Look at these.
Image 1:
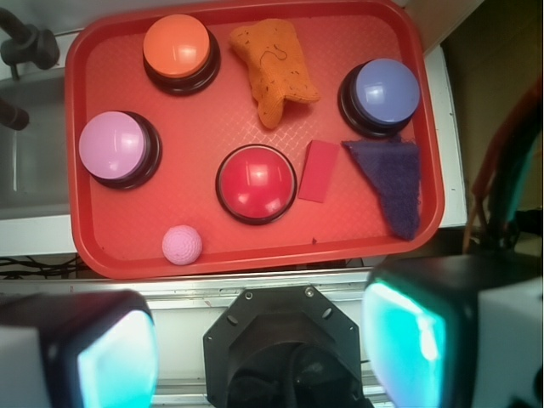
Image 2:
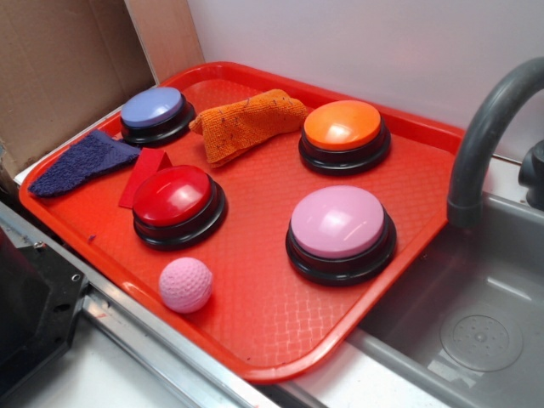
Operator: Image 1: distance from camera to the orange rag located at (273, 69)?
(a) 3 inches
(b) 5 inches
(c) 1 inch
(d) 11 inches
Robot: d
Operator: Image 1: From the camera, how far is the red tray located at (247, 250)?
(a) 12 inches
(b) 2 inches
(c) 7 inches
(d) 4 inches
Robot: a
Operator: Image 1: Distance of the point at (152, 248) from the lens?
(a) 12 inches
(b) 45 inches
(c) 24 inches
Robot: a
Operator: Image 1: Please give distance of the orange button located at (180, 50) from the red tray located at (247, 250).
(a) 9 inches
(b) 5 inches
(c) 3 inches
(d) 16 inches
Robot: a
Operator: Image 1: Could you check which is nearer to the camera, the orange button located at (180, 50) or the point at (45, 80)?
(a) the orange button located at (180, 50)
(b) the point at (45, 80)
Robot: a
